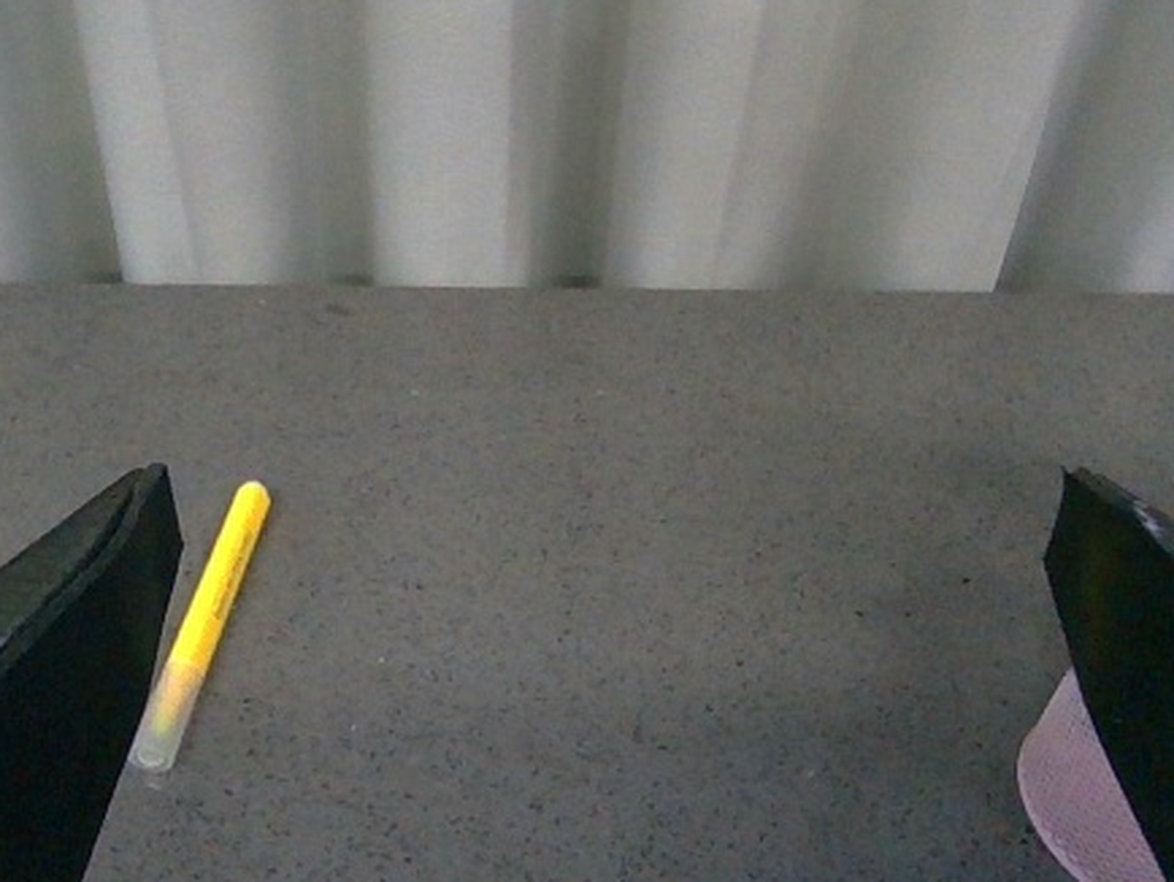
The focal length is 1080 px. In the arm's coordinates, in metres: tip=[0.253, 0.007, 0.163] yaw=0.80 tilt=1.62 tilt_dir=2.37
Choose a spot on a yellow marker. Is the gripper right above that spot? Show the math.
Yellow marker: pixel (204, 620)
Going straight down, the gripper lands: below the image
Gap right in the image ≈ -0.117 m
Gap up in the image ≈ 0.225 m
Image right, in the arm's axes = (cos(yaw), sin(yaw)) = (cos(0.80), sin(0.80)) = (0.697, 0.717)
Image up, in the arm's axes = (-sin(yaw), cos(yaw)) = (-0.717, 0.697)
Move = gap right · image right + gap up · image up = -0.117 · (0.697, 0.717) + 0.225 · (-0.717, 0.697) = (-0.243, 0.073) m
Target = tip + move = (0.253, 0.007) + (-0.243, 0.073) = (0.010, 0.080) m
Distance to move = √((-0.243)² + 0.073²) = 0.254 m
Lined up (within 0.02 m)? 0.254 ≥ 0.02, so no
